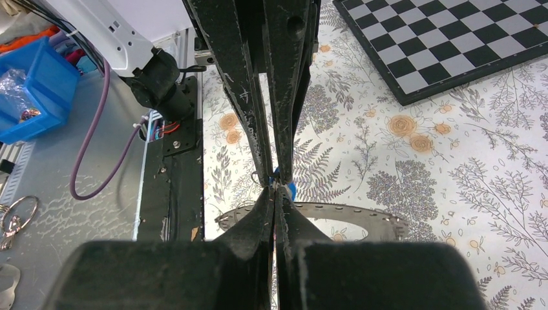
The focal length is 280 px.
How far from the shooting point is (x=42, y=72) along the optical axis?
667 mm

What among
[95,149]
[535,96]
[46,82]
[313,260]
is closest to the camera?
[313,260]

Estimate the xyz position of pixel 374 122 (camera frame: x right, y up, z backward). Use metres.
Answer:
(0.155, 0.057, -0.442)

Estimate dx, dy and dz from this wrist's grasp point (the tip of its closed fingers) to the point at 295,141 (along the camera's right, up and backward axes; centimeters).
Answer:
(3.2, 4.7, -32.1)

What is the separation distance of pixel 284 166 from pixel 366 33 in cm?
46.6

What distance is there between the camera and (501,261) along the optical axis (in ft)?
1.01

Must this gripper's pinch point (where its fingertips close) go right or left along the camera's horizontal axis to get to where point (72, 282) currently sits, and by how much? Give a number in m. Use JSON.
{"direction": "left", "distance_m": 0.022}

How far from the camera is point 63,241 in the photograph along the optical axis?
0.51m

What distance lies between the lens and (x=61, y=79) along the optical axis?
28.25 inches

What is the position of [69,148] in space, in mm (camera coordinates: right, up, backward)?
(-479, 21, -640)

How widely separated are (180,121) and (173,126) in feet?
0.06

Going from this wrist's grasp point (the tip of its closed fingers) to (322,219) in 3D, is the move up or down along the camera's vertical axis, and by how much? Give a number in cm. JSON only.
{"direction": "down", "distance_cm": 6.8}

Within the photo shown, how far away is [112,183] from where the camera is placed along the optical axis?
1.782 ft

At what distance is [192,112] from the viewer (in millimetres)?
568

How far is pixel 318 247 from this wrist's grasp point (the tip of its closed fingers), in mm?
116

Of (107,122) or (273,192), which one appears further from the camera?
(107,122)

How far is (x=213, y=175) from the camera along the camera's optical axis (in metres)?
0.48

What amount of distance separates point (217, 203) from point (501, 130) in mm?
425

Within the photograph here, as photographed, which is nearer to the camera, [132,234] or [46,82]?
[132,234]

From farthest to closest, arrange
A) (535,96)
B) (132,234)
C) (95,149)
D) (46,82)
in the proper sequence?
1. (46,82)
2. (95,149)
3. (132,234)
4. (535,96)

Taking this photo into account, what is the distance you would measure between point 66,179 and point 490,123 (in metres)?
0.78

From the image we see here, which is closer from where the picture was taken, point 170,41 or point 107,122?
point 107,122

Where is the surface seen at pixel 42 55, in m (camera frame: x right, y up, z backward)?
(-0.581, 0.255, -0.685)

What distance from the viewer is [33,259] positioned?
508 mm

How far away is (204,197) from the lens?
46.7 cm

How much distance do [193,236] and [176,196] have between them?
0.09 metres

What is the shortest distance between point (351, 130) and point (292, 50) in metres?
0.34
